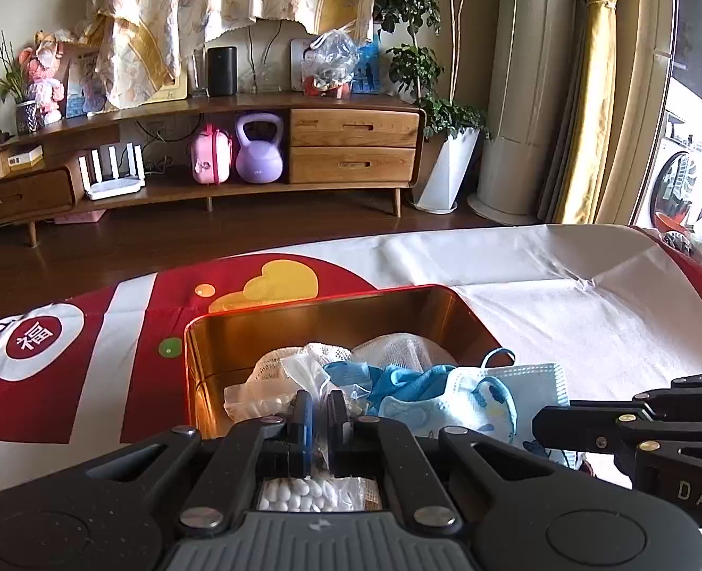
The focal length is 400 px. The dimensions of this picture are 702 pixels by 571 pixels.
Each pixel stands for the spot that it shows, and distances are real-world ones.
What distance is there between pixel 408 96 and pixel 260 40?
65.2 centimetres

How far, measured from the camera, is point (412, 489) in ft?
0.226

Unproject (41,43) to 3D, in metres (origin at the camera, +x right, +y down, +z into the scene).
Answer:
(-1.175, -0.985, 0.980)

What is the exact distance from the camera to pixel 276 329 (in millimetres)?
242

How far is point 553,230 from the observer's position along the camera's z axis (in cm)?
50.1

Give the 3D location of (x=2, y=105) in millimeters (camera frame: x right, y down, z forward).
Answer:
(-1441, -801, 1057)

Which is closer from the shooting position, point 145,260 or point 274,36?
point 145,260

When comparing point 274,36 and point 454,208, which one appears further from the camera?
point 454,208

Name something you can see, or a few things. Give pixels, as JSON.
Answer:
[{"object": "clear cotton-swab bag", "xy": [301, 493]}]

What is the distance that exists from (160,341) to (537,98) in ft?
5.379

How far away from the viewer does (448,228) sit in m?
1.602

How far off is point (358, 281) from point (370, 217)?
1.244 meters

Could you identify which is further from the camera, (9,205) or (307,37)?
(307,37)

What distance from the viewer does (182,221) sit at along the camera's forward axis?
4.719 ft

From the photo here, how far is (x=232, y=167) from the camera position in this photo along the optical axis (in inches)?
54.81

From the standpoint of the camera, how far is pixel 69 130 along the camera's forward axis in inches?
42.50

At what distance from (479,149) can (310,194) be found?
2.638ft

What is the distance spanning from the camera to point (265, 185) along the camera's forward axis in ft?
4.619
